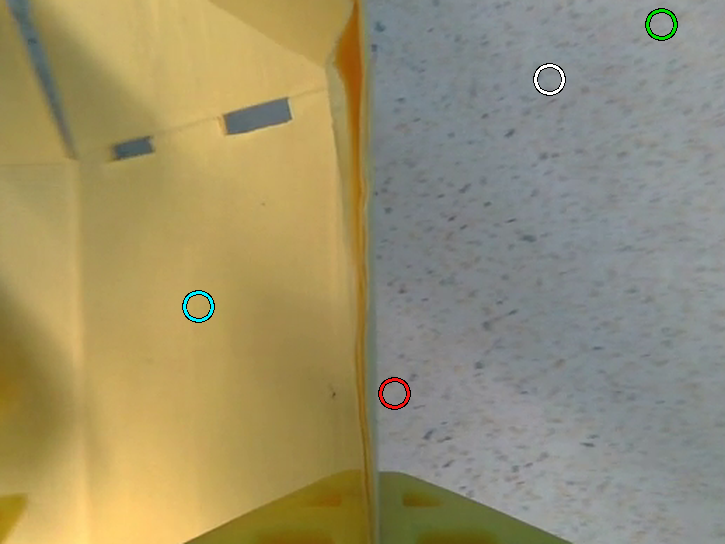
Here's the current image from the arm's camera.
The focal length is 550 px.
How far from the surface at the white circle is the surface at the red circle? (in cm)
15.8 cm

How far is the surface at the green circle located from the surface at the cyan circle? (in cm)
26.7 cm

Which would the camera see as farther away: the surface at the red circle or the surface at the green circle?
the surface at the green circle

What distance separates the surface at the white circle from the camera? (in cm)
25.3 cm

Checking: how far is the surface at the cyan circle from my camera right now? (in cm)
18.7 cm

